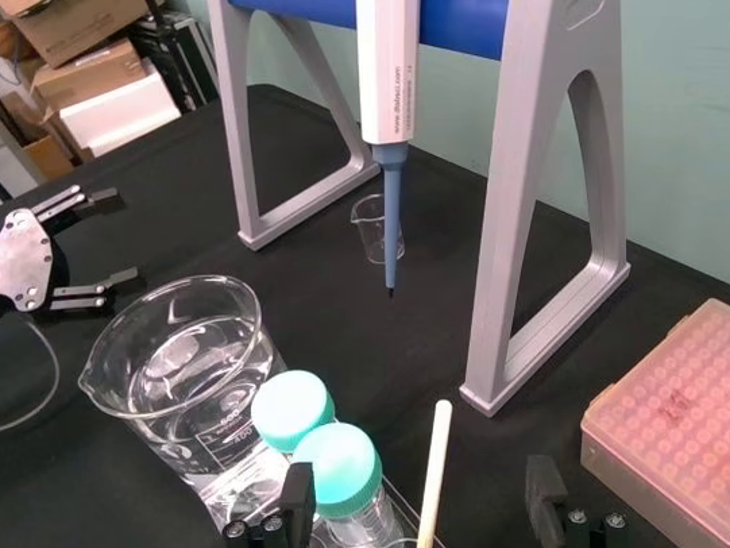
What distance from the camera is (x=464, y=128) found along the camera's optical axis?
947 millimetres

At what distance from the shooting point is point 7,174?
1.155 metres

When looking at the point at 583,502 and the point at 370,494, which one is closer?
the point at 370,494

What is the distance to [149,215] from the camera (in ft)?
2.023

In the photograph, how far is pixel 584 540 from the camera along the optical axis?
0.410 feet

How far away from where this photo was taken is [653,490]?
24.7 centimetres

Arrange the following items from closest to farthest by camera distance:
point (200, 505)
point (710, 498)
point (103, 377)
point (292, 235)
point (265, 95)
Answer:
1. point (710, 498)
2. point (103, 377)
3. point (200, 505)
4. point (292, 235)
5. point (265, 95)

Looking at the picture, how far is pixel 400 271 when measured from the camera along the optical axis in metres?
0.456

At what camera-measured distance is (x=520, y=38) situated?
0.716 feet

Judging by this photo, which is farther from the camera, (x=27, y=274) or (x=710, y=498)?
(x=27, y=274)

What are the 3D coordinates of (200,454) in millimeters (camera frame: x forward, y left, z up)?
(274, 85, -93)

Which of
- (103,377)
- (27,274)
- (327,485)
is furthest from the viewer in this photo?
(27,274)

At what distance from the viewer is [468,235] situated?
472mm

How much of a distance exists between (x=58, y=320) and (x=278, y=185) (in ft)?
0.956

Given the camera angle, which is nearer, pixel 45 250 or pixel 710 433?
pixel 710 433

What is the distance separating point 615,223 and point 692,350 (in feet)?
0.325

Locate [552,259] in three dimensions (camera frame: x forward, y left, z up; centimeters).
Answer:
(42.8, -15.3, 1.2)

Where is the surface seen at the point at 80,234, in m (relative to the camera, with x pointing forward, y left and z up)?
(0.620, 0.324, 0.045)

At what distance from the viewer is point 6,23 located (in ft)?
5.865

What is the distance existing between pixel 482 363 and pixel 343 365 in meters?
0.117

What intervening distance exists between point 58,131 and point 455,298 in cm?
164.1

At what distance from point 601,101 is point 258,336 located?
21.1 centimetres

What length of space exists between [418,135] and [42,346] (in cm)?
78.5
